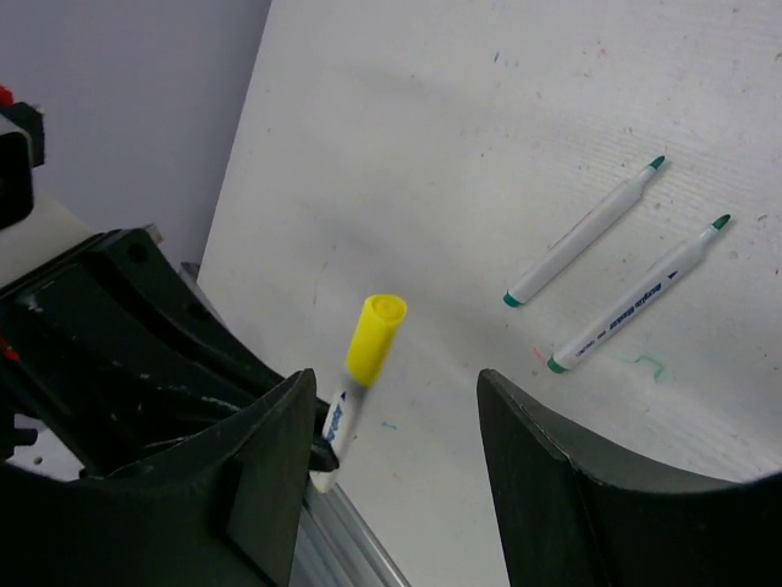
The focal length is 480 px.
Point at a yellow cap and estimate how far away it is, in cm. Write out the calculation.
Position in the image: (384, 312)
Edge pixels: (356, 330), (391, 345)
Size in the image = sqrt((391 - 356)**2 + (345 - 330)**2) = 38 px
Real size ~ 1.1 cm
Depth = focal length * real size / size in the image = 480 * 1.1 / 38 = 13.9 cm
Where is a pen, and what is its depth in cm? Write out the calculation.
Position in the image: (688, 253)
Edge pixels: (552, 369), (730, 217)
Size in the image = sqrt((730 - 552)**2 + (369 - 217)**2) = 234 px
Real size ~ 11.0 cm
Depth = focal length * real size / size in the image = 480 * 11.0 / 234 = 22.6 cm
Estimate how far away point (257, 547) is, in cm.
8.8
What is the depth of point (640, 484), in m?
0.06
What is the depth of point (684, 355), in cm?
22.5
